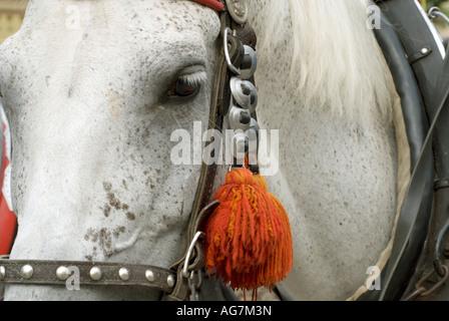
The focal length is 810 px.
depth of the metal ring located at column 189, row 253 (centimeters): 86
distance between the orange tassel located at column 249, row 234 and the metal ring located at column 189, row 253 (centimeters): 7
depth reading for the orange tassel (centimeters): 87
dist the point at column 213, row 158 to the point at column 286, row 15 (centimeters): 22
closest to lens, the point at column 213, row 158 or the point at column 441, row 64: point at column 213, row 158
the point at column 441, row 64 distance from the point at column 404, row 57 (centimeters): 5
